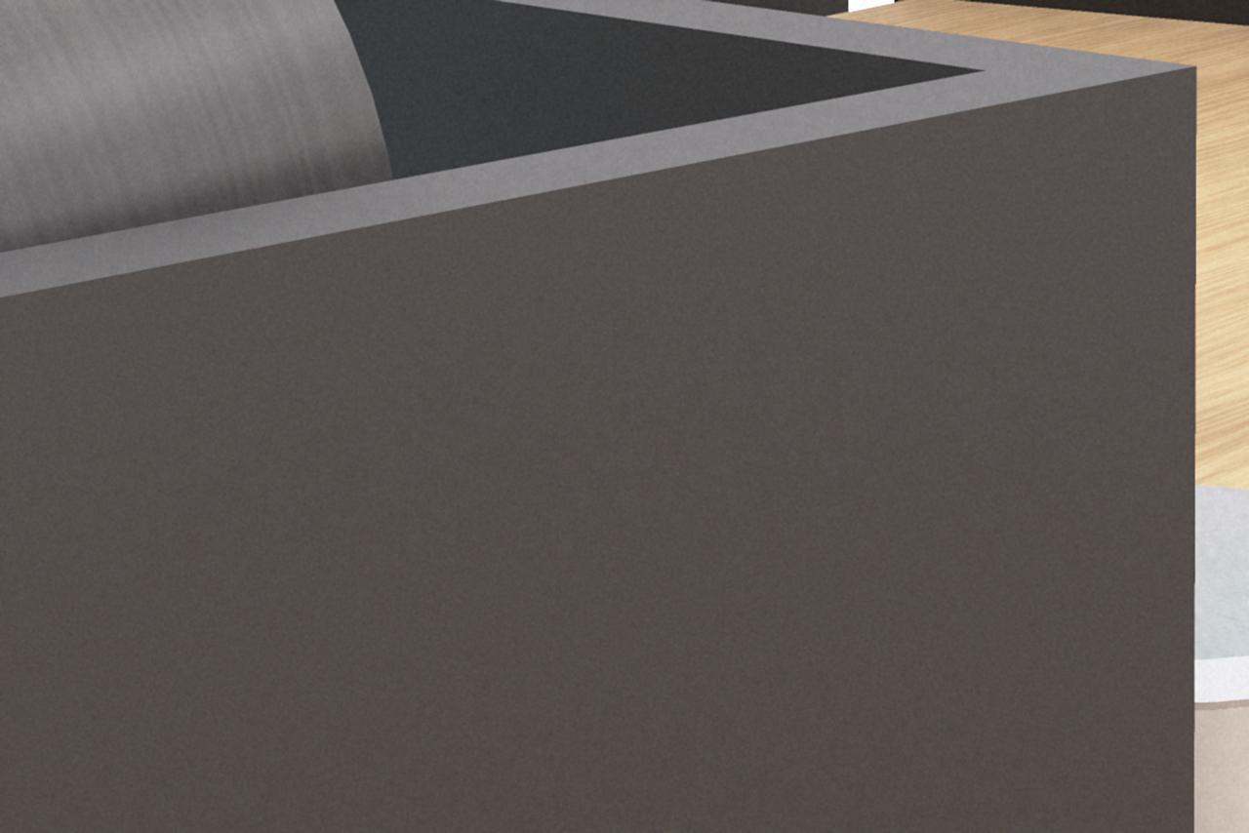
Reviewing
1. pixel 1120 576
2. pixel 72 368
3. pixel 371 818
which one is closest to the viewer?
pixel 72 368

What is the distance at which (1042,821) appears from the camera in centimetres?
32.4

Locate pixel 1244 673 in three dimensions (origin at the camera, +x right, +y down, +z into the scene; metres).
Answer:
(0.075, 0.031, 0.409)

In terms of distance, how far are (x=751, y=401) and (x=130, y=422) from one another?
0.062 metres

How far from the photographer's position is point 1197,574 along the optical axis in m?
0.442

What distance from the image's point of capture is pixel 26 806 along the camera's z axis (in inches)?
9.93

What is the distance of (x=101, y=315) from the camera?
0.249 m

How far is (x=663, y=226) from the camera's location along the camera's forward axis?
28.1cm

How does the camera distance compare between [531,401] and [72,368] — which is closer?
[72,368]

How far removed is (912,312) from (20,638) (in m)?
0.091

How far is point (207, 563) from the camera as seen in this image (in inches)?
10.17

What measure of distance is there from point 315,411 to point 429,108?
0.137 meters

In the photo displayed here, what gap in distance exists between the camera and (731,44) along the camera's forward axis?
0.349 m

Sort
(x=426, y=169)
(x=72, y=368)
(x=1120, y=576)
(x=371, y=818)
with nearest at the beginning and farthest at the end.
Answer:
(x=72, y=368), (x=371, y=818), (x=1120, y=576), (x=426, y=169)

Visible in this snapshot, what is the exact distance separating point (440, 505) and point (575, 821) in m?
0.033

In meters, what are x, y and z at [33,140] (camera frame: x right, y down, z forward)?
(-0.050, -0.023, 0.286)

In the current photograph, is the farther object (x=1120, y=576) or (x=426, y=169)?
(x=426, y=169)

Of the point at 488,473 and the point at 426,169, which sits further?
the point at 426,169

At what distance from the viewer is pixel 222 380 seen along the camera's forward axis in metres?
0.256

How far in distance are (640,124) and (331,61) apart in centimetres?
6.8

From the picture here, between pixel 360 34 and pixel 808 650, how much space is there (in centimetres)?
13.2

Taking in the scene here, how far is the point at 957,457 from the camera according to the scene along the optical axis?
30.8 centimetres

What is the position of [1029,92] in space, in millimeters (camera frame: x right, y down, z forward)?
(37, -30, 308)
